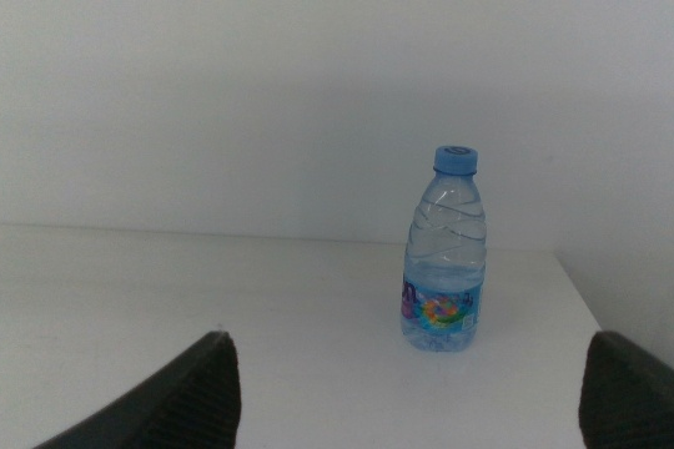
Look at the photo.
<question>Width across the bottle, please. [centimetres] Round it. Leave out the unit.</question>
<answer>6</answer>
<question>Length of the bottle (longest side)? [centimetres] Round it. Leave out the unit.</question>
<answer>17</answer>
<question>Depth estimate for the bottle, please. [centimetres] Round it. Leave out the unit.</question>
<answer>44</answer>
